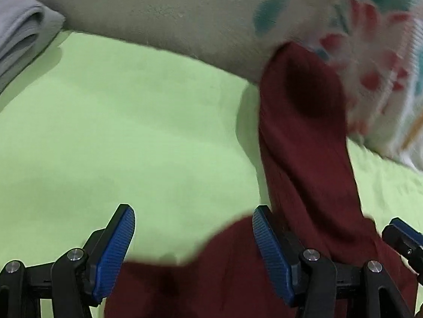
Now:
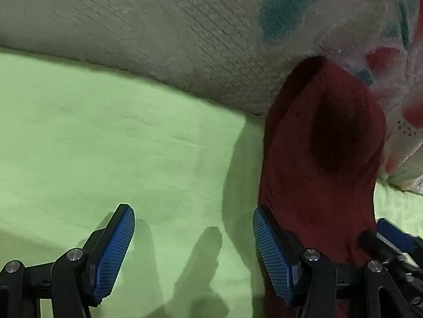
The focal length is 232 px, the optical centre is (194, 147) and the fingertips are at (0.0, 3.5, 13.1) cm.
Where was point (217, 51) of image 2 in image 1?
[230, 40]
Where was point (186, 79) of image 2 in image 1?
[211, 58]
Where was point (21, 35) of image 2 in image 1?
[97, 22]
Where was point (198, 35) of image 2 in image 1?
[218, 30]
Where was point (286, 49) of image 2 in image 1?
[269, 38]
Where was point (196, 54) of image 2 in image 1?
[218, 42]
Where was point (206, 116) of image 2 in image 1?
[222, 84]
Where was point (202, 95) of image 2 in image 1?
[220, 67]
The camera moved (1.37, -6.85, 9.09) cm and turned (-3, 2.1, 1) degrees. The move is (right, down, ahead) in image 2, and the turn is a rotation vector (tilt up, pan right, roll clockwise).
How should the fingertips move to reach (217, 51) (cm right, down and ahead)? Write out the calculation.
In image 1: (230, 40)
Lens distortion: too large to triangulate
Depth by eye ≈ 13.3 cm
Right of the camera ≈ 1.4 cm
Down from the camera ≈ -5.9 cm
Offset = (right, down, depth) - fingertips = (1.4, -5.9, 13.3) - (0.0, 3.5, 13.1) = (1.4, -9.4, 0.2) cm
Is that point where the fingertips would close? no
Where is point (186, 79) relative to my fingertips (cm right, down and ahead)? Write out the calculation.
In image 1: (211, 58)
Lens distortion: too large to triangulate
Depth by eye ≈ 15.3 cm
Right of the camera = (x - centre x) * depth / focal length = (186 - 194) * 15.3 / 232 = -0.5 cm
Down from the camera = (y - centre y) * depth / focal length = (79 - 147) * 15.3 / 232 = -4.5 cm
Offset = (right, down, depth) - fingertips = (-0.5, -4.5, 15.3) - (0.0, 3.5, 13.1) = (-0.5, -8.0, 2.2) cm
Is that point where the fingertips would close? no
